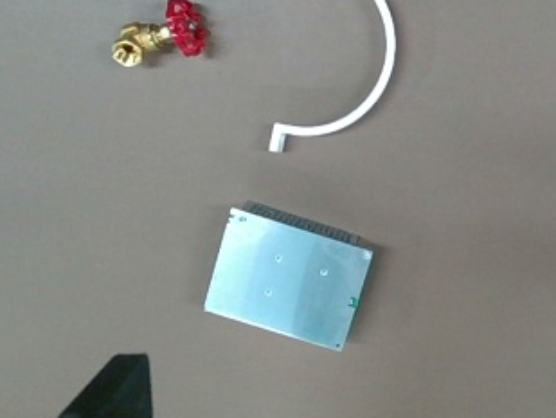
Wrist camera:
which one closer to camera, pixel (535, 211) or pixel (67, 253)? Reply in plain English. Depth-wise, of pixel (535, 211) and pixel (67, 253), the nearer is pixel (535, 211).
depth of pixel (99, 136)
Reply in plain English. From the lens, pixel (99, 136) is about 67.5 cm away.
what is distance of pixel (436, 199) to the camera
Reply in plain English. Looking through the camera, pixel (436, 199) is about 63.0 cm away.
